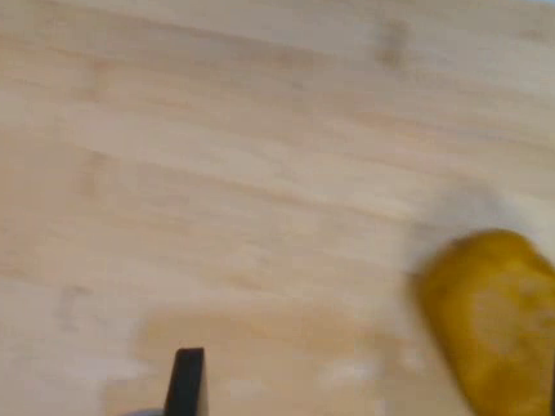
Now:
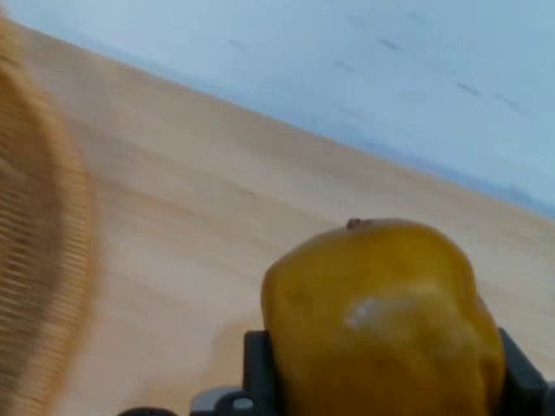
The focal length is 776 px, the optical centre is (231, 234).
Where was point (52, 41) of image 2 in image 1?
out of view
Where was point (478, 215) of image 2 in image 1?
out of view
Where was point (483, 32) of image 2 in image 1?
out of view
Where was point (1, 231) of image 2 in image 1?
out of view
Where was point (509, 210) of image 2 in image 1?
out of view
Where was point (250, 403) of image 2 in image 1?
on the gripper
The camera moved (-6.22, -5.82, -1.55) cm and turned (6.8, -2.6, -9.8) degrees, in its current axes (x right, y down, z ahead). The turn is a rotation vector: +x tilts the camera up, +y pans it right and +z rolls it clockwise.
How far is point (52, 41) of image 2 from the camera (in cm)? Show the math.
Match in image 1: out of view, so can't triangulate
Estimated depth ~ 49.8 cm
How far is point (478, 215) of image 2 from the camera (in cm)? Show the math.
Match in image 1: out of view, so can't triangulate
Estimated depth ~ 42.6 cm
